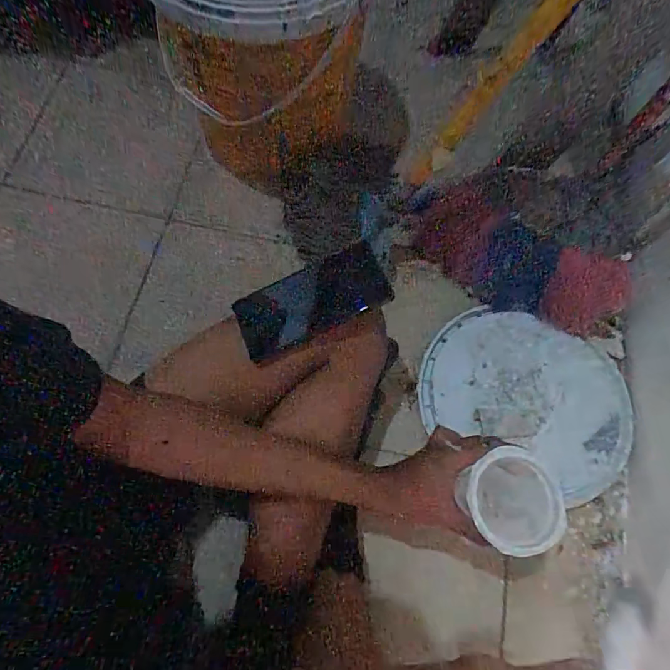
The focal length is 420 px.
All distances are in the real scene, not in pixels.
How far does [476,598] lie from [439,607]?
0.158 ft

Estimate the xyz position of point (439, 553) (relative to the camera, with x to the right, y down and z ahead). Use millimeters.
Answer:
(133, 284, 544)

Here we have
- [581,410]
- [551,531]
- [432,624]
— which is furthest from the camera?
[581,410]

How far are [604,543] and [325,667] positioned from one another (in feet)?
1.323

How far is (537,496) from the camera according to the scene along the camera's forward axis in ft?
1.389

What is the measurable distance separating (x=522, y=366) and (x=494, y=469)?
217 mm

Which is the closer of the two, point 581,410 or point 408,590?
point 408,590

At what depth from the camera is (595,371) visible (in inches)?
24.84

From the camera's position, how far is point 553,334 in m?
0.643

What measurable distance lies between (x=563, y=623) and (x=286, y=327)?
1.705 feet

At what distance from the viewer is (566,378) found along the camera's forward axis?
625 mm

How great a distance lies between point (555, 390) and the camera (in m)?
0.618

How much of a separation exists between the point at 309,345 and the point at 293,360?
23mm

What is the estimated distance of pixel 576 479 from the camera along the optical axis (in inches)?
22.61

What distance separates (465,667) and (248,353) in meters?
0.372

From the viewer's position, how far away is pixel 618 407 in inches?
23.96

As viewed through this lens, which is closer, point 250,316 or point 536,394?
point 250,316

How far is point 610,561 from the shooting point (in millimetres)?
568

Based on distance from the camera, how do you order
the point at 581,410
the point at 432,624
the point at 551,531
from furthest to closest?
the point at 581,410, the point at 432,624, the point at 551,531

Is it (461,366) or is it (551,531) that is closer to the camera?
(551,531)

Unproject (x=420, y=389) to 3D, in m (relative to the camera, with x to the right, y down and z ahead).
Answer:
(0.120, 0.078, 0.603)

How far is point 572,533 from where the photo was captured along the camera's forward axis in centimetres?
56.7

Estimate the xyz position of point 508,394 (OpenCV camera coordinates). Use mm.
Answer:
(244, 86, 607)
